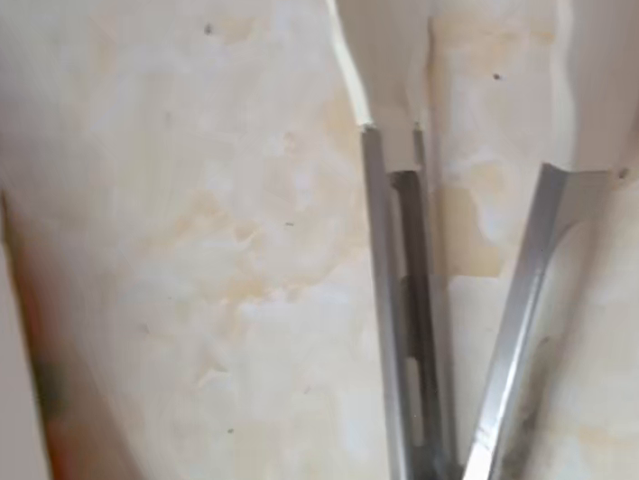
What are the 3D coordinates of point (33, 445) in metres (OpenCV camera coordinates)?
(-0.134, 0.097, 0.377)

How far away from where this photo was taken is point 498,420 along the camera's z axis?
0.149 m

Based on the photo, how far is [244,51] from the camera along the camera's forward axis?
0.820 feet

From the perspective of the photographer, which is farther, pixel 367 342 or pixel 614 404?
pixel 367 342

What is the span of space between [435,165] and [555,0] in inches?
2.22

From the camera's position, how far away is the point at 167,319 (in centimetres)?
31.8

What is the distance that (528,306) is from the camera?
5.55 inches

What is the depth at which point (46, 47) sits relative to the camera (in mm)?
402

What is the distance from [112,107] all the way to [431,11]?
0.211 metres

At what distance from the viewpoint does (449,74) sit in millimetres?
169

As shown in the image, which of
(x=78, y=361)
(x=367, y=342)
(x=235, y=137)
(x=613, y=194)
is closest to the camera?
(x=613, y=194)

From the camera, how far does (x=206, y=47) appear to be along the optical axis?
0.890 feet

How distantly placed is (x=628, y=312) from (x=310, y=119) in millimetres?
129

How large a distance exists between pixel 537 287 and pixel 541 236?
12 millimetres

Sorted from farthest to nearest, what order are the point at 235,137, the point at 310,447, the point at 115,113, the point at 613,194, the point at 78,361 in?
the point at 78,361, the point at 115,113, the point at 235,137, the point at 310,447, the point at 613,194

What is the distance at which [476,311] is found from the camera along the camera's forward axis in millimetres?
168

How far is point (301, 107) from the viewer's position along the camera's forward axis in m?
0.225

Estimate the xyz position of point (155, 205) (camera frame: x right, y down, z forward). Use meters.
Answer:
(-0.068, -0.015, 0.318)

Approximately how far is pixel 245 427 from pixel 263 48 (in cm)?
14.1

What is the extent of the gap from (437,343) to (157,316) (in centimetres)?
17.8

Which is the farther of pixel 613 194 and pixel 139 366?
pixel 139 366

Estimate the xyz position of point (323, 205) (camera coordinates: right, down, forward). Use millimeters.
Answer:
(3, -11, 219)

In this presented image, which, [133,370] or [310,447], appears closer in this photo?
[310,447]
